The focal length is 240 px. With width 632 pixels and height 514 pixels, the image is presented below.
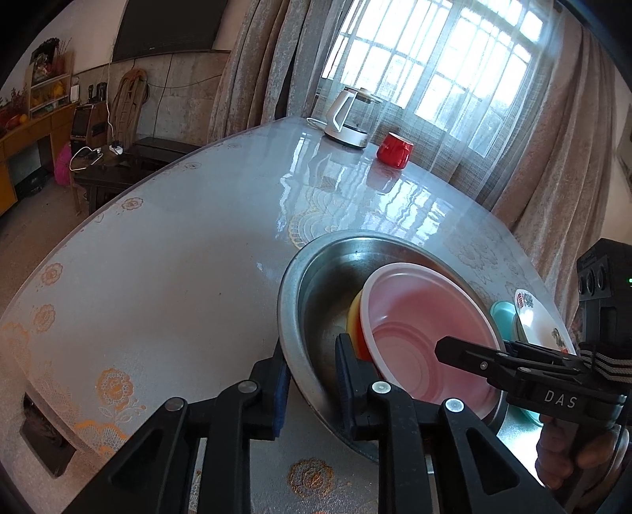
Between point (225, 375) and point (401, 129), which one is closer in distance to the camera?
point (225, 375)

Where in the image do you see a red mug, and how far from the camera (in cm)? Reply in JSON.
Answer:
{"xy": [395, 148], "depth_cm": 55.7}

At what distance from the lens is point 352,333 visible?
12.6 centimetres

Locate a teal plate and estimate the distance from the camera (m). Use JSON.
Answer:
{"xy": [503, 312], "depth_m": 0.268}

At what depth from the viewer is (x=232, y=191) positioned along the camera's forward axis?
269mm

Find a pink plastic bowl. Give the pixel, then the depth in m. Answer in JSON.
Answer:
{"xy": [426, 328], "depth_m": 0.179}

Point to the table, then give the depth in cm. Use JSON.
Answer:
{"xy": [177, 257], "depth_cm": 17.9}

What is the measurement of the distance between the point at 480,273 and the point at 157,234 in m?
0.459

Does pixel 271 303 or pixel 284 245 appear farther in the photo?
pixel 284 245

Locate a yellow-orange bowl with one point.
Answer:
(352, 316)

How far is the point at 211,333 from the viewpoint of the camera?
0.483 feet

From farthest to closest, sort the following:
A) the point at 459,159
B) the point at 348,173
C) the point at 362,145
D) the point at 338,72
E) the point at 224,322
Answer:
1. the point at 459,159
2. the point at 338,72
3. the point at 362,145
4. the point at 348,173
5. the point at 224,322

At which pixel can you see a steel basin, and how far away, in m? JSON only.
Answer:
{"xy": [316, 293], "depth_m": 0.161}

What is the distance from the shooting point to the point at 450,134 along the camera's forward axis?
0.870 m

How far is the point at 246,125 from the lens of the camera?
1.004 meters

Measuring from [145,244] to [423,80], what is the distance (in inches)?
51.90

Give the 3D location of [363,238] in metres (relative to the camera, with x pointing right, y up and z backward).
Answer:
(0.039, 0.030, -0.188)

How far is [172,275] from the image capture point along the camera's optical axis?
166 millimetres

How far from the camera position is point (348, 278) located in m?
0.183

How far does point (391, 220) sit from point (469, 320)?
0.226 metres

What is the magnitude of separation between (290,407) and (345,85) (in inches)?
49.61

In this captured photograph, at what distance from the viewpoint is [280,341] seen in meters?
0.106

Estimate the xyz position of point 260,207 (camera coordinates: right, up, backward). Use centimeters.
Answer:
(-6.1, 7.8, -26.4)
